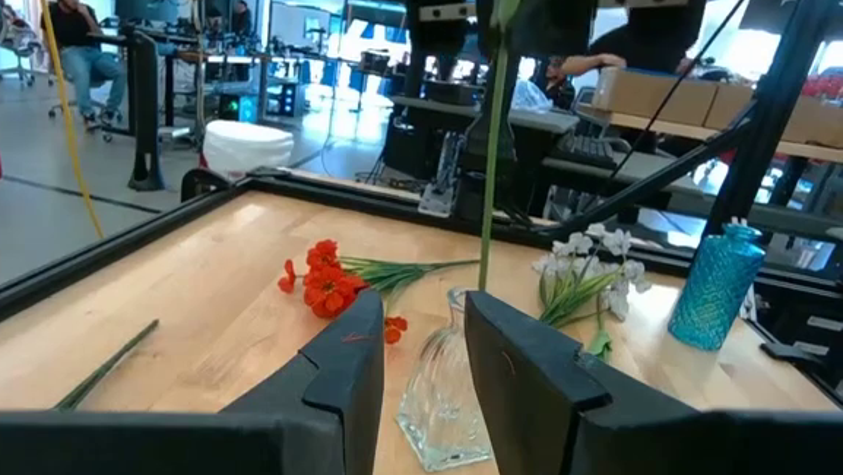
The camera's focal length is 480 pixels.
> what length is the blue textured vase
The length of the blue textured vase is about 0.138 meters.
